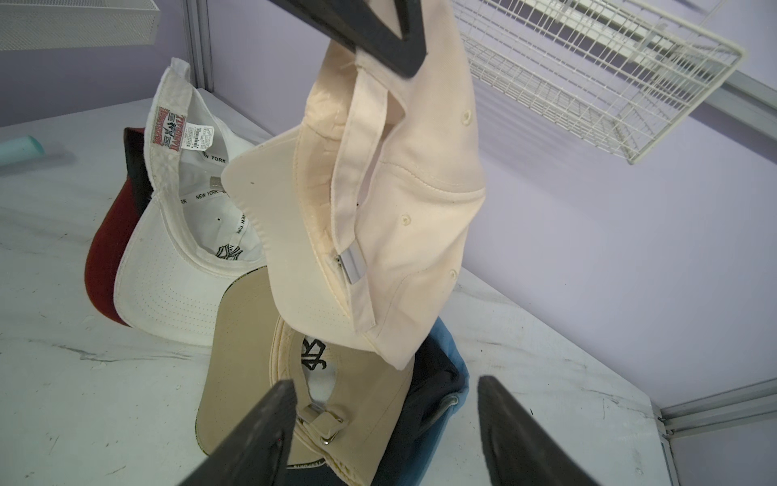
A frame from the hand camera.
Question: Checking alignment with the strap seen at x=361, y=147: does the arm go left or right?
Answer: left

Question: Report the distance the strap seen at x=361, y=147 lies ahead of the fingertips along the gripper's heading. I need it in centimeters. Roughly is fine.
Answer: around 6 cm

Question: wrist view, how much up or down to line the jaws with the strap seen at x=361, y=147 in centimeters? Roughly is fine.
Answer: up: 7 cm

